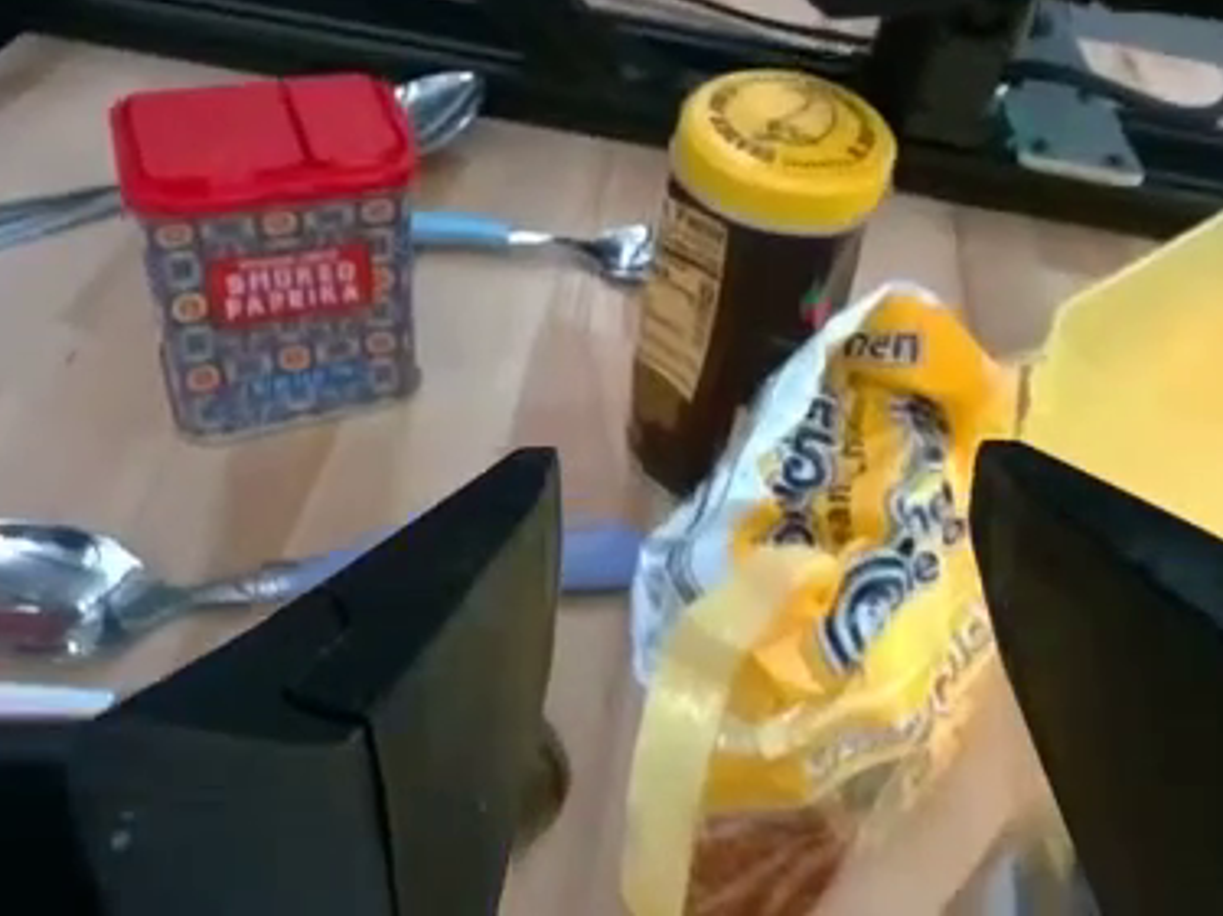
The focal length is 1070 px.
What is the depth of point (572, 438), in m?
0.298
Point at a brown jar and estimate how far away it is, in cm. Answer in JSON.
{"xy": [761, 268], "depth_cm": 23.4}
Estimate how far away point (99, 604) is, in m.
0.227
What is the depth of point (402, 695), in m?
0.063
